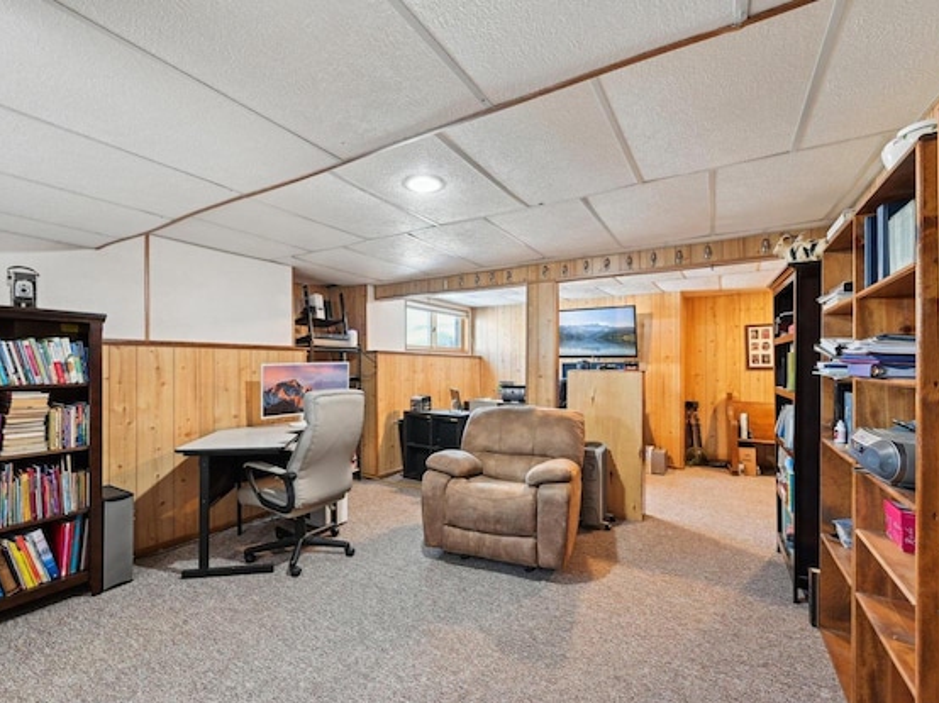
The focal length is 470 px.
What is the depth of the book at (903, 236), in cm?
139.7
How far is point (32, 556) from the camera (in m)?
2.503
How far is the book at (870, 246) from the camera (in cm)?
161.2
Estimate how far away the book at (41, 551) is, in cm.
254.5
